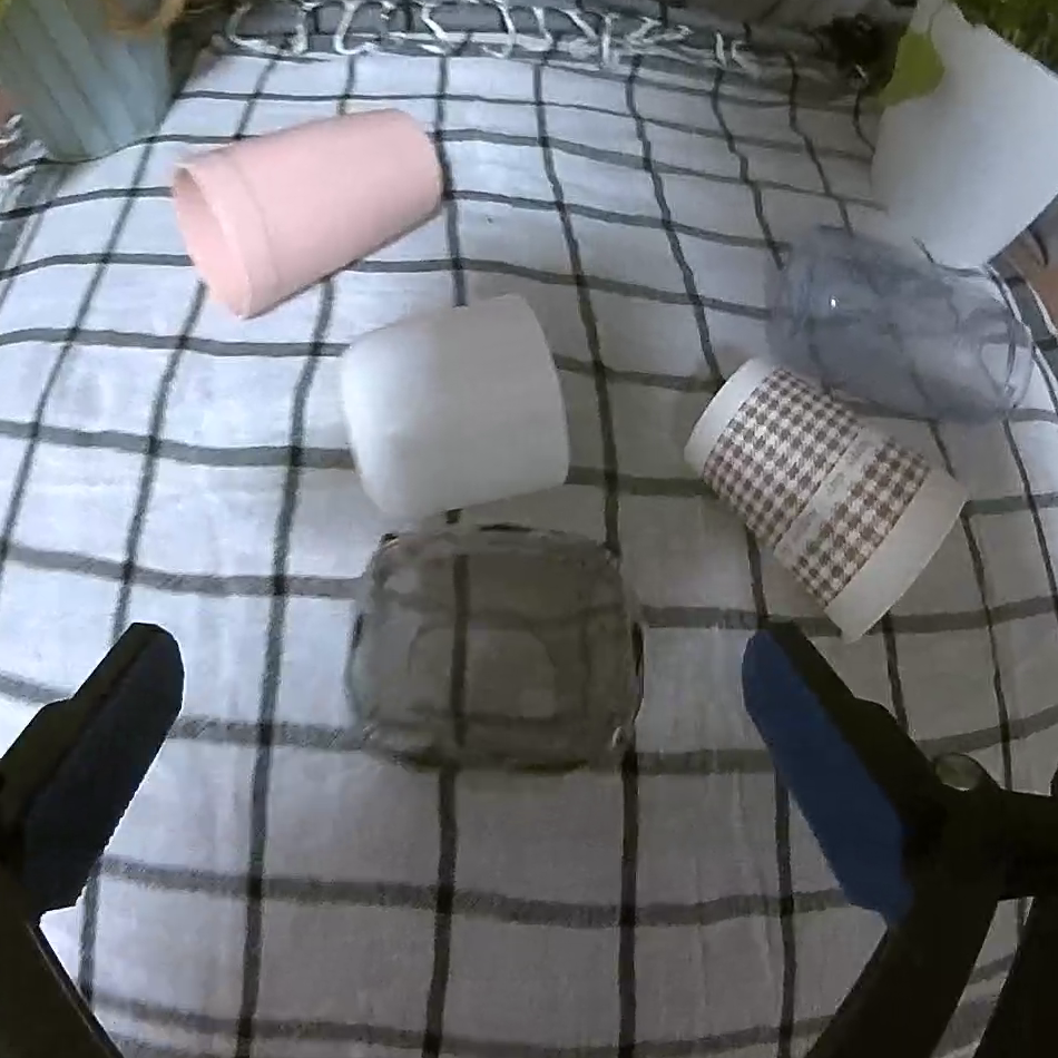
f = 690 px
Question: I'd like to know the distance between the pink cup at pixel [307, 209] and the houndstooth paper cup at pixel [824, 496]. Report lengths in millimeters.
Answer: Around 218 millimeters, point to point.

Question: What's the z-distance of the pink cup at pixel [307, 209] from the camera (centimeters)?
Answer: About 25.9 centimeters.

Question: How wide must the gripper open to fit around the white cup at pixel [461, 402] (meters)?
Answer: Something like 0.066 meters.

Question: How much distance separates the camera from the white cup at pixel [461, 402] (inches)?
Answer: It's 8.1 inches away.

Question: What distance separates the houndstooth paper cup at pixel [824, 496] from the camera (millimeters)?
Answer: Estimated at 198 millimeters.

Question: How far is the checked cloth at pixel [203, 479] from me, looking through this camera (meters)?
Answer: It's about 0.250 meters away.

